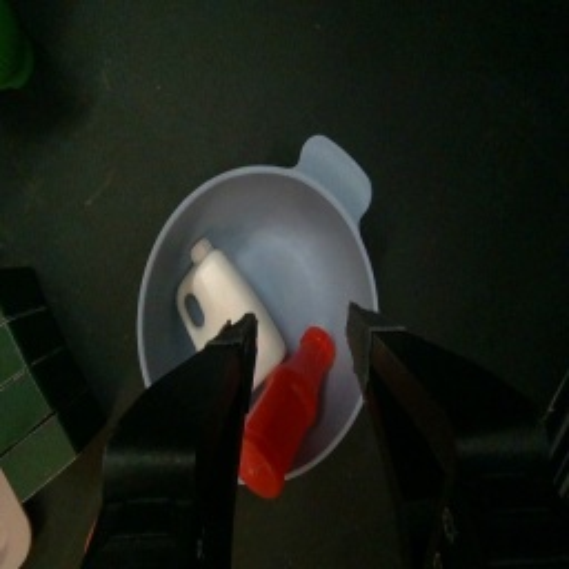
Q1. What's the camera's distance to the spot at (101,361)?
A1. 22 centimetres

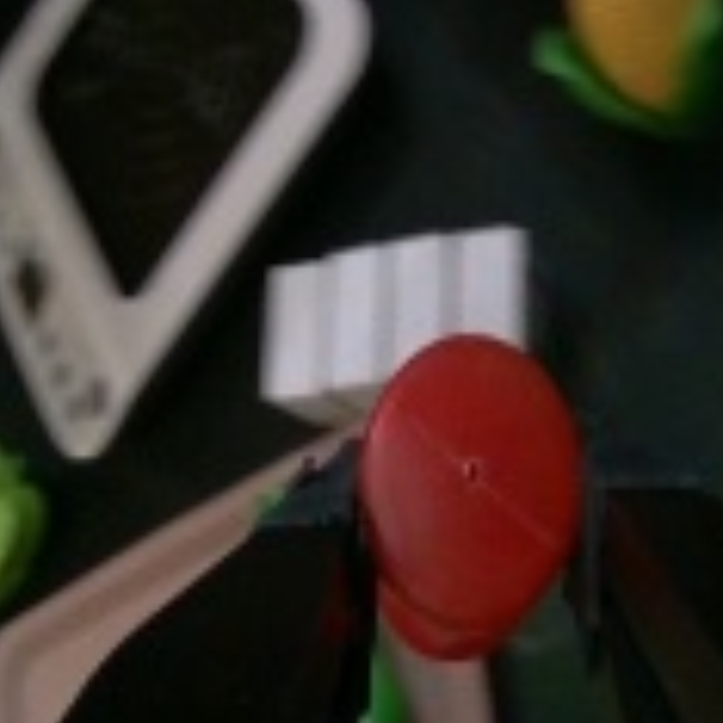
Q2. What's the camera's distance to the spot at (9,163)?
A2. 43 centimetres

